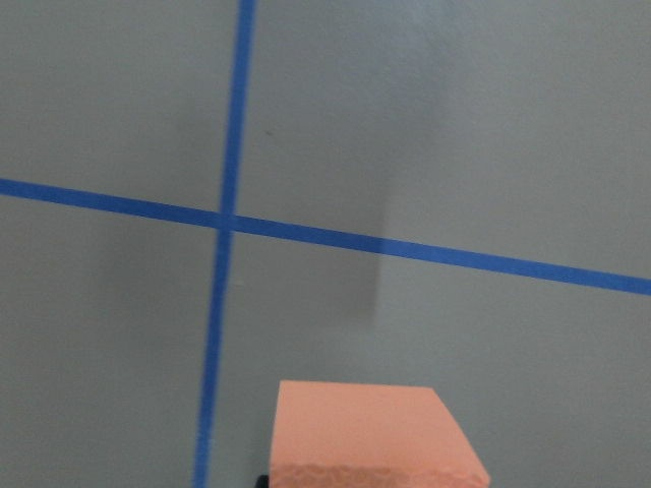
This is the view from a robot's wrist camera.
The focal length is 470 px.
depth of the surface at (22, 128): 27.6cm
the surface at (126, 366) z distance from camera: 29.2cm
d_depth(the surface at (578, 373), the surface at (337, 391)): 11.6cm
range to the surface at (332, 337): 28.8cm
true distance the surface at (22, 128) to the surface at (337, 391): 24.3cm
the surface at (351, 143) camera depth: 27.5cm
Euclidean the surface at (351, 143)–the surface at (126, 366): 19.4cm
